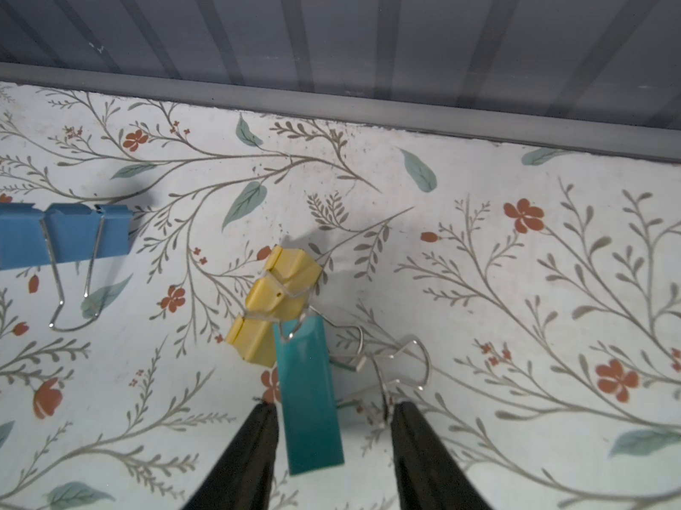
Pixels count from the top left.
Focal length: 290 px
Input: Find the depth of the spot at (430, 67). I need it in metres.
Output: Approximately 0.181 m.
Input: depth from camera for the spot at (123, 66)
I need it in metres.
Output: Approximately 0.229 m.
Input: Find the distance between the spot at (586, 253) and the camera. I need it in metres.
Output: Approximately 0.141 m.
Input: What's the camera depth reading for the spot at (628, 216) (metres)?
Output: Approximately 0.146 m.
